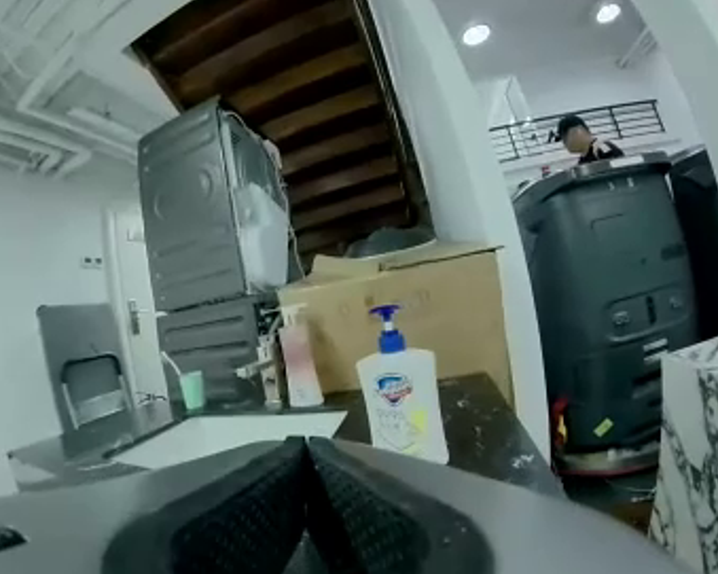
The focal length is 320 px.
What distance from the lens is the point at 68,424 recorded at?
153.7 cm

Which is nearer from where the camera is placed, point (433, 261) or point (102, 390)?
point (433, 261)

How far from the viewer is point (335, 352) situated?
760mm

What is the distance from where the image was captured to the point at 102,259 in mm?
2304

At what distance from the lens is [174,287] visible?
116.9 centimetres

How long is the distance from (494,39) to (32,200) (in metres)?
5.535

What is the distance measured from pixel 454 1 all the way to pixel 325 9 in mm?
3192

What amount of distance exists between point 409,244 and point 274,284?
0.733 m

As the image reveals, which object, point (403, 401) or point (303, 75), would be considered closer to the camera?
point (403, 401)

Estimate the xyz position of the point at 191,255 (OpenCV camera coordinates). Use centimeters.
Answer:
(-65.7, -12.6, 115.0)

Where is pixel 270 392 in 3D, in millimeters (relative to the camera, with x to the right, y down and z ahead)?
(-215, 265, 751)

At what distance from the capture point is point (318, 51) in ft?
5.490

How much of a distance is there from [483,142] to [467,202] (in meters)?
0.215

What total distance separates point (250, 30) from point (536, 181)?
1732mm

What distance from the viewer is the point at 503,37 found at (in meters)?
3.565

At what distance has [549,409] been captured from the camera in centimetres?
103.2

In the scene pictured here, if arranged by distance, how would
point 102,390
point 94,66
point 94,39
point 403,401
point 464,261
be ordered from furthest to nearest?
point 102,390 > point 94,66 > point 94,39 > point 464,261 > point 403,401

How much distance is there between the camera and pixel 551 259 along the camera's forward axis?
3.363ft

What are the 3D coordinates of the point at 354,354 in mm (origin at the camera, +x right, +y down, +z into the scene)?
(-8, 160, 752)

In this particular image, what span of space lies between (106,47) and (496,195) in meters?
2.052

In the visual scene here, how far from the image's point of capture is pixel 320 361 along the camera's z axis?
30.44 inches

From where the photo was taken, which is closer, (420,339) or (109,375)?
(420,339)

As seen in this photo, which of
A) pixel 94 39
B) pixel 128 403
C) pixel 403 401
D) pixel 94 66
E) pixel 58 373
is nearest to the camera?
pixel 403 401
